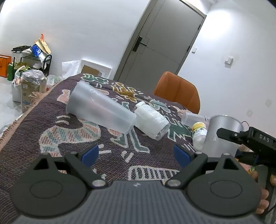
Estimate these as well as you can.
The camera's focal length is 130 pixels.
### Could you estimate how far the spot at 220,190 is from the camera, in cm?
4.6 cm

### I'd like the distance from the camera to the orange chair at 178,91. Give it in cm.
101.6 cm

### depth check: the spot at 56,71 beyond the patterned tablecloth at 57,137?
Yep

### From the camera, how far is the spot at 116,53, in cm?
161.0 cm

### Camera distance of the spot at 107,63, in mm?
1663 mm

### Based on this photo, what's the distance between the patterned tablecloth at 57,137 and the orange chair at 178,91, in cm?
97.9 cm

